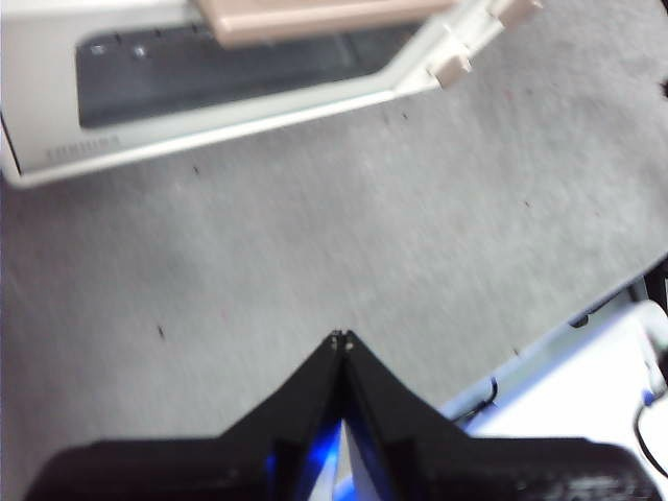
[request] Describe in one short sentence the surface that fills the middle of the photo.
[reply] It is a flat, grey surface with a mottled look and a few small dark specks.
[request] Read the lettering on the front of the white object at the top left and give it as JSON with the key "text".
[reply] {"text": "TOSHIBA"}
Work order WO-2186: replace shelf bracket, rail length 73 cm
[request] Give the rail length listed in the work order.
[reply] 73 cm
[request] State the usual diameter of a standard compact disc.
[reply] 12 cm
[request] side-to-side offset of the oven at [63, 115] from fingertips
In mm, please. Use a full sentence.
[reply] The sideways correction needed to align the end effector with the oven at [63, 115] is 139 mm to the left.
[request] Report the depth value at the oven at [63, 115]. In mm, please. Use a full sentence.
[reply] Relative to the camera, the oven at [63, 115] sits at a depth of 237 mm.
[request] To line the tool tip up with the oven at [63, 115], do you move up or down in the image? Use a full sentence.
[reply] In the camera picture, the vertical way to aim at the oven at [63, 115] is up.
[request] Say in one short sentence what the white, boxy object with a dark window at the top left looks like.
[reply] It looks like a microwave or small oven.
